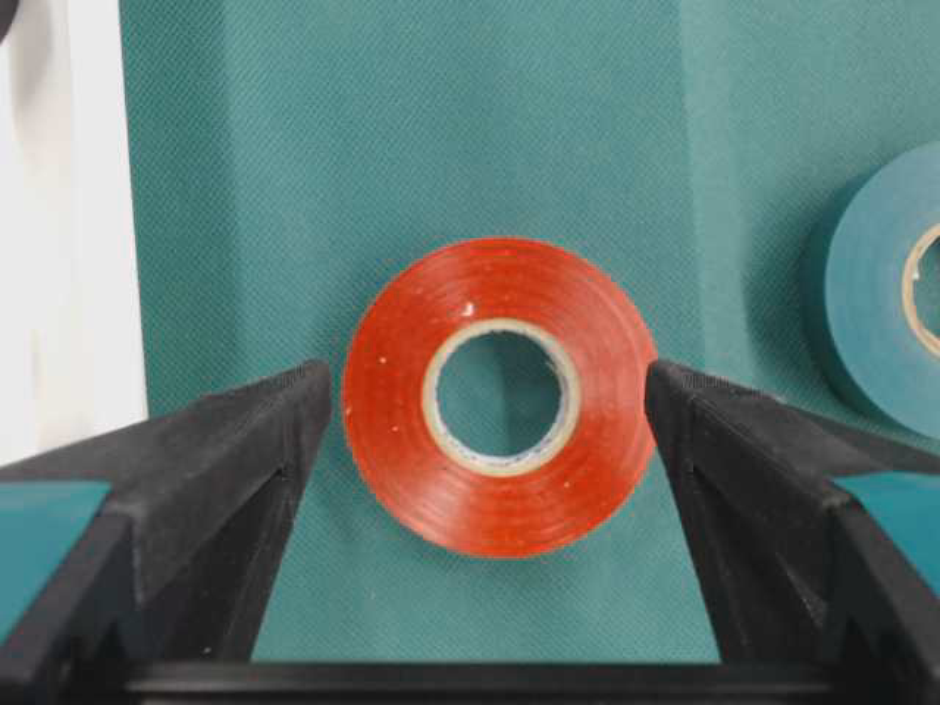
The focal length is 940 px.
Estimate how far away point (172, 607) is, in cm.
12.5
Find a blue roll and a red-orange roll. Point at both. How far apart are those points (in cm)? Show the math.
Blue roll: pixel (876, 351), depth ≈ 21.6 cm
Red-orange roll: pixel (526, 503), depth ≈ 21.8 cm
Offset across the image ≈ 8.8 cm
Depth offset = 21.8 − 21.6 = 0.2 cm
Straight-line distance = √(offset across the image² + depth offset²) = √(8.8² + 0.2²) = 8.8 cm
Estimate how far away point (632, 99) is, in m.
0.237
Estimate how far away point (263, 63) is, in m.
0.237
